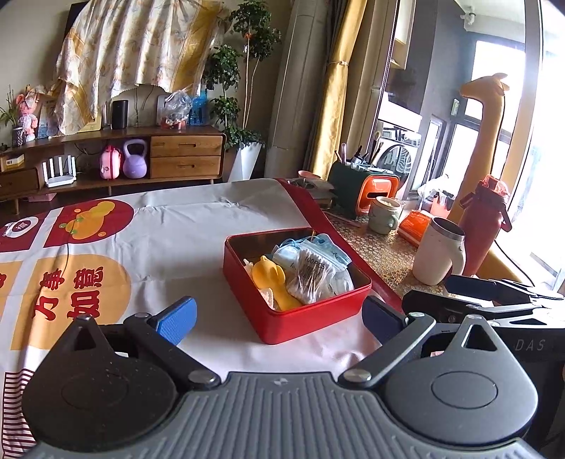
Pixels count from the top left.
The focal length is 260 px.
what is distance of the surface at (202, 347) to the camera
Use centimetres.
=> 30.4 cm.
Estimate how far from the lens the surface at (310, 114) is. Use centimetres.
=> 178.9 cm.
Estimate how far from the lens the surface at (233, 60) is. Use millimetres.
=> 1529 mm.
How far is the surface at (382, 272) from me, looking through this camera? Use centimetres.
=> 53.0 cm.
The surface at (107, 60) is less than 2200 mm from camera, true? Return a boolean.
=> True
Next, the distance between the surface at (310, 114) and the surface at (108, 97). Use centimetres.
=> 145.2 cm.
